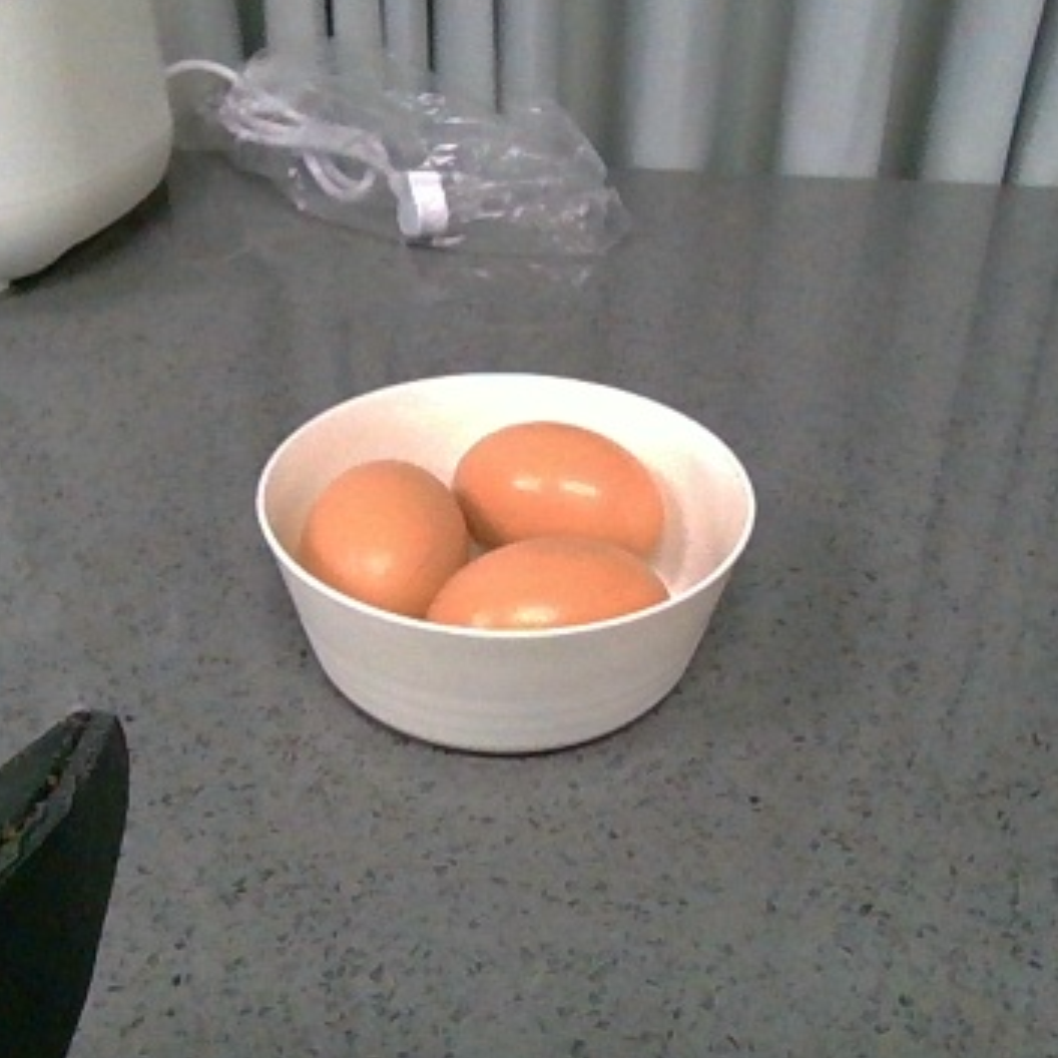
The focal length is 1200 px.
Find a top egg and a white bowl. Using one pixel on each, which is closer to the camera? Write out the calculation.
Top egg: pixel (536, 482), depth ≈ 30.8 cm
White bowl: pixel (488, 692), depth ≈ 25.2 cm
Comparison: 25.2 < 30.8
Closer to the camera: white bowl
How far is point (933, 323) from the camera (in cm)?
50.2
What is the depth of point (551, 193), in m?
0.564
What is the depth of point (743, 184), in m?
0.669
